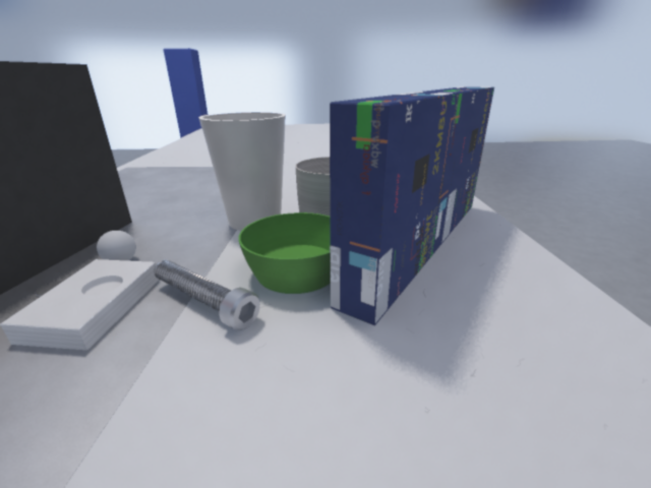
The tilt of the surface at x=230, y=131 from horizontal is 84°.
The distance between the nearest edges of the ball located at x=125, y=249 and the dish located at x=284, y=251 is 3.9 inches.
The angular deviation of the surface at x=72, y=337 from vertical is 0°.
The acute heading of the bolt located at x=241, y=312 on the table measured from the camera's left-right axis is 36°.
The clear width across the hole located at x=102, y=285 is 1.0 inches.
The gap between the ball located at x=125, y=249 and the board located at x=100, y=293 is 0.4 inches.
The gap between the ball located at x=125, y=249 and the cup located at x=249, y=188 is 3.5 inches.
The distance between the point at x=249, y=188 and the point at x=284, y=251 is 3.0 inches.
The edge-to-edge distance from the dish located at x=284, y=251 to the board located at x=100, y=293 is 2.7 inches.
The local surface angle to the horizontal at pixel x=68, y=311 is 0°.
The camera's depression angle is 26°.
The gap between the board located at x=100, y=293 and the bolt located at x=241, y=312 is 0.2 inches.
